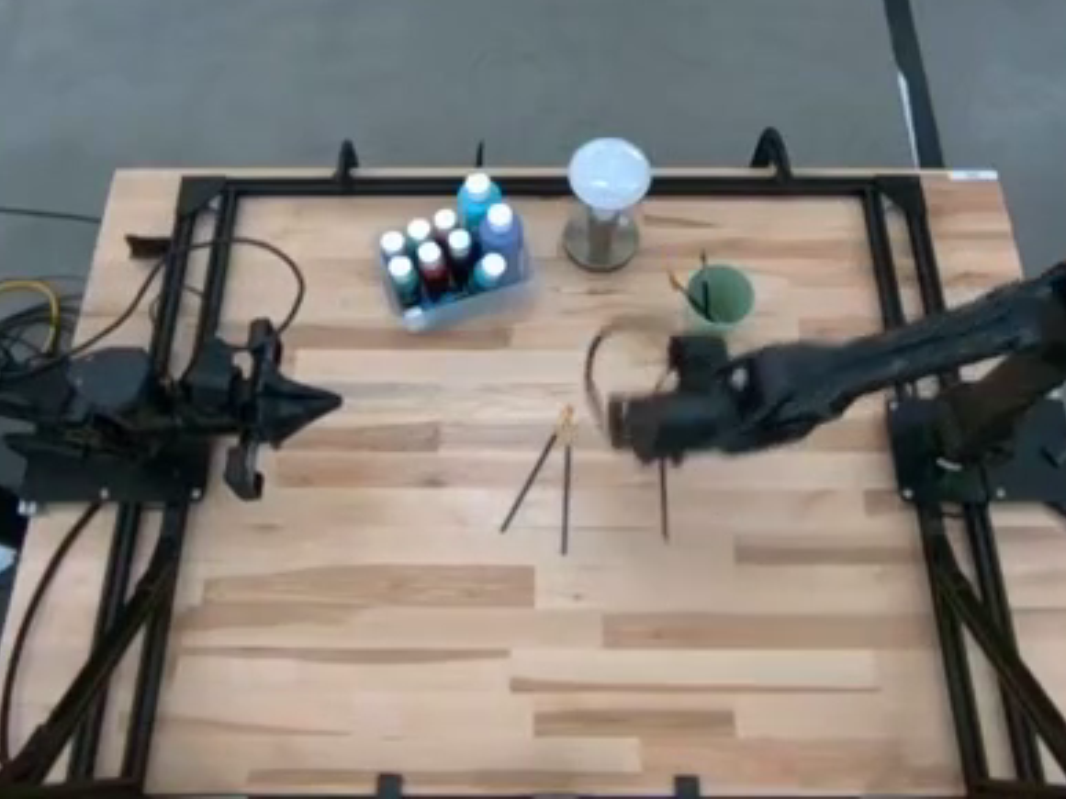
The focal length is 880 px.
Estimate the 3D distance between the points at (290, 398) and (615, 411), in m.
0.321
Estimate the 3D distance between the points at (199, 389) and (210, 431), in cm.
7.3
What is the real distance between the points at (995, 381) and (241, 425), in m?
0.712
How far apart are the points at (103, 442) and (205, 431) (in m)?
0.134
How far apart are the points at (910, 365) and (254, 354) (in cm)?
60.7
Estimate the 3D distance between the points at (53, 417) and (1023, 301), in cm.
85.9
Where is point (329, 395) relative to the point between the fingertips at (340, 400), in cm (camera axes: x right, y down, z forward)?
-1.0, -0.6, -0.4
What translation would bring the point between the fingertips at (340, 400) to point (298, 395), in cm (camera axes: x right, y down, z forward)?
-4.0, -0.6, -0.3
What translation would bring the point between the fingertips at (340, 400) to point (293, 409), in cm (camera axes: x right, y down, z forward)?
-4.2, 0.6, -1.7
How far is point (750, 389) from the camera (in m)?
0.727
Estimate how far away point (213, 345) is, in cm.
81.5
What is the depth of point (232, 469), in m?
0.796
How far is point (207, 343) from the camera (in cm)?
81.7
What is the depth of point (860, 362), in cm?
69.5
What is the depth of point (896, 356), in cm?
68.3
